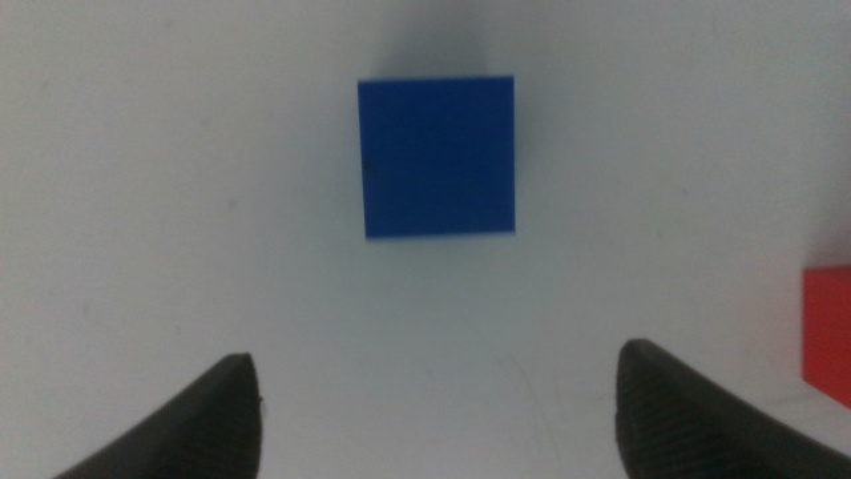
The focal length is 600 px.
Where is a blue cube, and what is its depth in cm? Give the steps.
Location: (435, 121)
Edge pixels: (435, 80), (439, 234)
Size in pixels = √((439 - 435)² + (234 - 80)²) = 154 px
Physical size ≈ 4.9 cm
Depth = focal length × physical size / size in pixels = 600 × 4.9 / 154 = 19.1 cm
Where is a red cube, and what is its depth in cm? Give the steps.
Location: (826, 280)
Edge pixels: (827, 268), (827, 394)
Size in pixels = 394 - 268 = 126 px
Physical size ≈ 5.3 cm
Depth = focal length × physical size / size in pixels = 600 × 5.3 / 126 = 25.2 cm
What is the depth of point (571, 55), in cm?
24.3
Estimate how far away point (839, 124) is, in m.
0.26
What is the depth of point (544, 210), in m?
0.25
